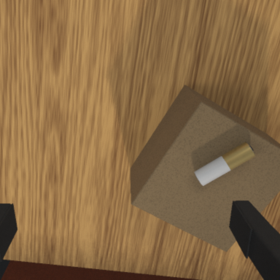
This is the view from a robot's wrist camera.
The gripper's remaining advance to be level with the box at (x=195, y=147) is 5.0 inches.
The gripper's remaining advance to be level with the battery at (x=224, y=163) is 4.5 inches.
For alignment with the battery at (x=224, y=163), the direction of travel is right.
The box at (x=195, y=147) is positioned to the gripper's right.
